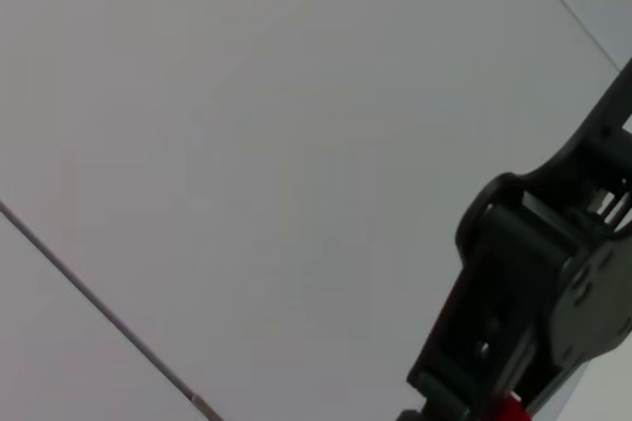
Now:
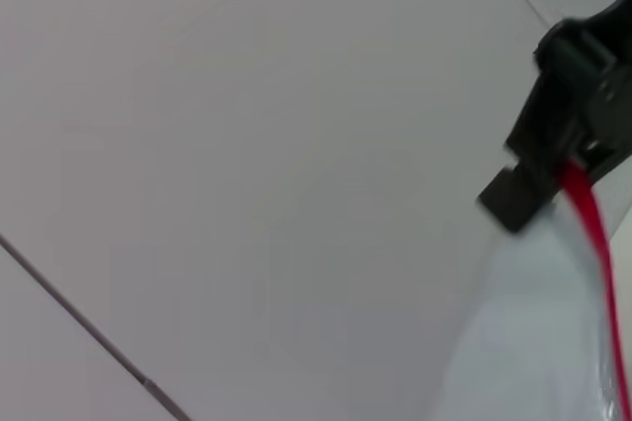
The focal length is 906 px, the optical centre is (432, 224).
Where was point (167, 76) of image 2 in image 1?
[216, 95]
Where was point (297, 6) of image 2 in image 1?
[343, 22]
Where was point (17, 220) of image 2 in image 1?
[70, 241]
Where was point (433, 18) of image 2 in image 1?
[477, 31]
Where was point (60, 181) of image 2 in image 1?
[112, 201]
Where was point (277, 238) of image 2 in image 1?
[326, 255]
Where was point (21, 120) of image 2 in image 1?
[74, 141]
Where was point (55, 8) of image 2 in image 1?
[106, 28]
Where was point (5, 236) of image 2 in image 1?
[58, 258]
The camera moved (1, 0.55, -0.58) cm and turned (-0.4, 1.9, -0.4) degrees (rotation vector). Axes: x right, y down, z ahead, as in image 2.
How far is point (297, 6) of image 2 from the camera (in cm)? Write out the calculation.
Match in image 1: (343, 22)
Lens distortion: small
Without the rotation = (343, 22) rotated by (0.4, -1.9, 0.4) degrees = (314, 14)
Disparity in x = 314 − 297 = 17 px
Pixels from centre = 314 − 432 = -118 px
Depth = (focal length × move right − pixels from centre × move ahead) ÷ disparity = (906 × 1 − (-118) × (-0.58)) ÷ 17 = (906 − 68.44) ÷ 17 = 837.56 ÷ 17 = 49.3 cm
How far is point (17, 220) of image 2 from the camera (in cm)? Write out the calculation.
Match in image 1: (70, 241)
Lens distortion: small
Without the rotation = (70, 241) rotated by (0.4, -1.9, 0.4) degrees = (35, 232)
Disparity in x = 35 − 17 = 18 px
Pixels from centre = 35 − 432 = -397 px
Depth = (focal length × move right − pixels from centre × move ahead) ÷ disparity = (906 × 1 − (-397) × (-0.58)) ÷ 18 = (906 − 230.26) ÷ 18 = 675.74 ÷ 18 = 37.5 cm
